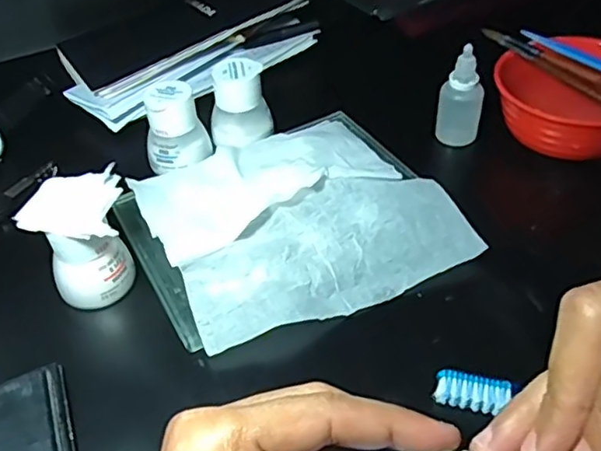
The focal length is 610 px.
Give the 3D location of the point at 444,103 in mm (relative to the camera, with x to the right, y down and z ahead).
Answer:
(105, -90, 465)

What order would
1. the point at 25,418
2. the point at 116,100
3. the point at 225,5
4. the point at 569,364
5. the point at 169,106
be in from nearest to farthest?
1. the point at 569,364
2. the point at 25,418
3. the point at 169,106
4. the point at 116,100
5. the point at 225,5

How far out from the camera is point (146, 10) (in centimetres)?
60.1

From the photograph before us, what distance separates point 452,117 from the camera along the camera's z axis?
473 millimetres

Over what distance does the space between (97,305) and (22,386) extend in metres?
0.073

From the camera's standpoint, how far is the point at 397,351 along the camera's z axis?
0.353 meters

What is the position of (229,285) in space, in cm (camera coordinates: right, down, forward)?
(-4.4, 3.7, 37.5)

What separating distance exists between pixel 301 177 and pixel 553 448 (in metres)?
0.256

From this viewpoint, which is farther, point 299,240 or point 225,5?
point 225,5

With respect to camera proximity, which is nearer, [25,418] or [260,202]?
[25,418]

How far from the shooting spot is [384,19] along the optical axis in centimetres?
60.9

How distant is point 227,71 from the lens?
0.459 meters

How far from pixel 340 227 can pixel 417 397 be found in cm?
11.7

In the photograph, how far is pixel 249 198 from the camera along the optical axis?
1.343ft

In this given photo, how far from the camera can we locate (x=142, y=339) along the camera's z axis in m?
0.379

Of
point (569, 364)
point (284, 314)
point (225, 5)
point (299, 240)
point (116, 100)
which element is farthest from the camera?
point (225, 5)

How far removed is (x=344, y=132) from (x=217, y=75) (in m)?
0.106

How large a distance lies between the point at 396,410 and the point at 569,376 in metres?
0.055

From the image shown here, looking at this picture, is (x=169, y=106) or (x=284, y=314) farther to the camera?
(x=169, y=106)

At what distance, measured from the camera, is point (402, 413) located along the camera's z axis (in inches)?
8.44

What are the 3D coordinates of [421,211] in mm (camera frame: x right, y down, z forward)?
(76, -9, 401)

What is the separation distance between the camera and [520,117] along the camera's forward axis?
0.444m

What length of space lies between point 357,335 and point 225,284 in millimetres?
84
